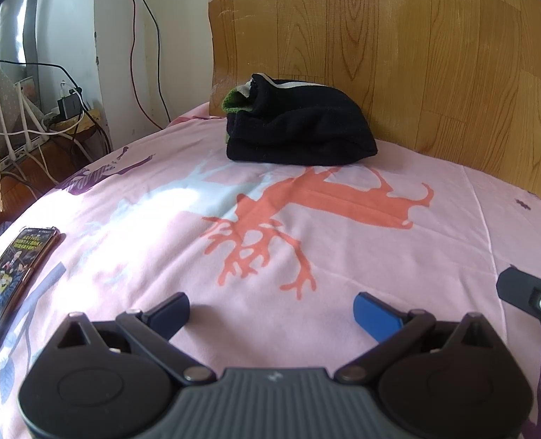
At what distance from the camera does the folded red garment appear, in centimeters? can't see any folded red garment
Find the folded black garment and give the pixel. column 300, row 127
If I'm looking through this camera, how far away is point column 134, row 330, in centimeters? about 7.7 centimeters
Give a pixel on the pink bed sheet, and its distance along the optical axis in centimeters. column 338, row 260, 19.7 centimeters
